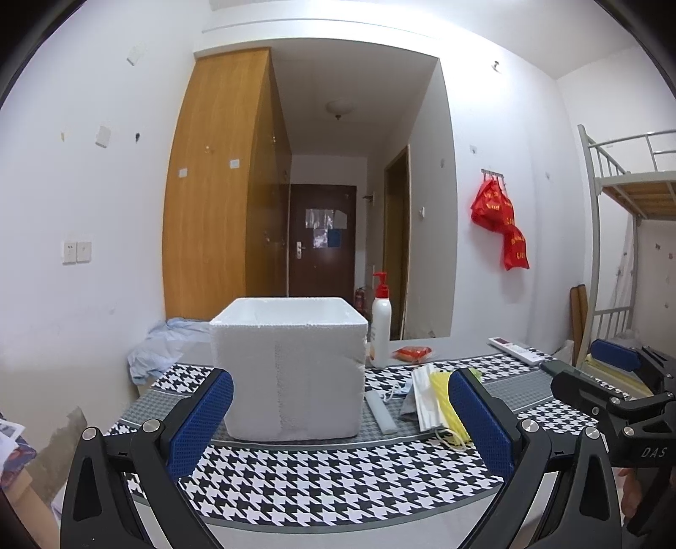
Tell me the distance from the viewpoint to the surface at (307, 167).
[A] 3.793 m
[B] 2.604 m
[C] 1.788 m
A
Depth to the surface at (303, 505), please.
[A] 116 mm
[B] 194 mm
B
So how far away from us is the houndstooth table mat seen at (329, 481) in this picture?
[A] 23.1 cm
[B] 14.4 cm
A
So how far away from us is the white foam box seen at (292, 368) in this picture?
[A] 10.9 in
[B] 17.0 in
A
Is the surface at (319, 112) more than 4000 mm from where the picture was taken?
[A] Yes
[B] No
B
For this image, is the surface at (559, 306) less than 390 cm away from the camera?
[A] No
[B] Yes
B
